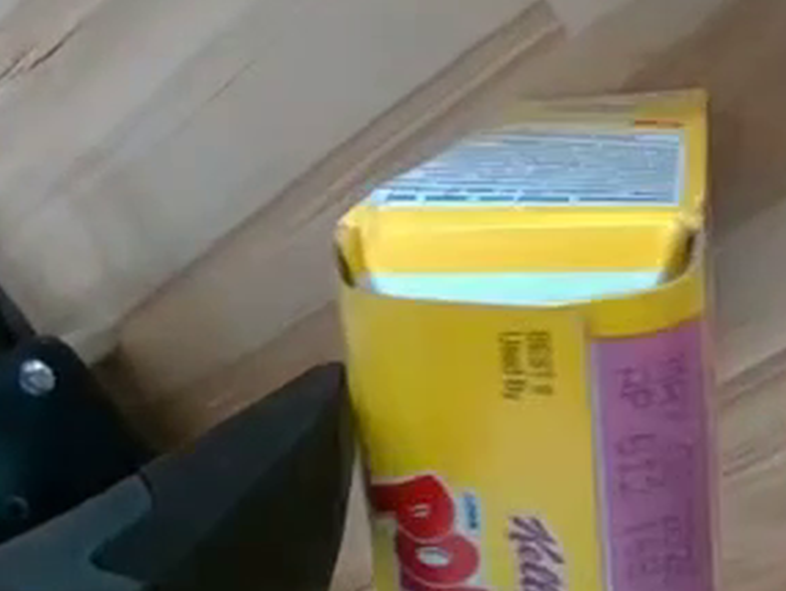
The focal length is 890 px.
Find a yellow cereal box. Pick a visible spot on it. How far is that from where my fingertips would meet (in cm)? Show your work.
Where the fingertips would meet: pixel (591, 407), depth: about 11.0 cm
Yellow cereal box: pixel (523, 248), depth: about 8.9 cm
Forward = object depth - fingertip depth = 8.9 - 11.0 = -2.1 cm
Right of the fingertips: about -0.9 cm
Down from the fingertips: about -1.9 cm
Total distance = sqrt(forward^2 + right^2 + down^2) = sqrt((-2.1)^2 + (-0.9)^2 + (-1.9)^2) = 3.0 cm
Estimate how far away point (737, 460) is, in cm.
22.5
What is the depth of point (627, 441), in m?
0.089
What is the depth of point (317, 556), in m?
0.091
